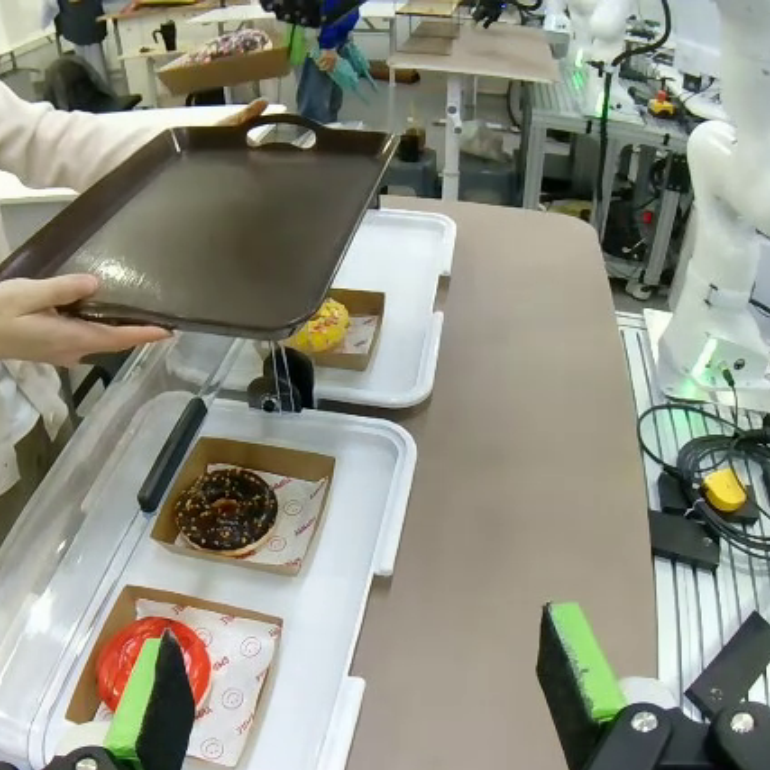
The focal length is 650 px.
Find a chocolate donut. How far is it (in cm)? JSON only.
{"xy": [226, 514], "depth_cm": 58.7}
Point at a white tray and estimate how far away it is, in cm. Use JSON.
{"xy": [399, 256], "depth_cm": 92.0}
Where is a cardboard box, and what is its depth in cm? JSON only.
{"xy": [262, 458], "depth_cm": 64.1}
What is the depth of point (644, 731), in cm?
8.9
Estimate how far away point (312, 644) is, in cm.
51.7
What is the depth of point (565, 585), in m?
0.546
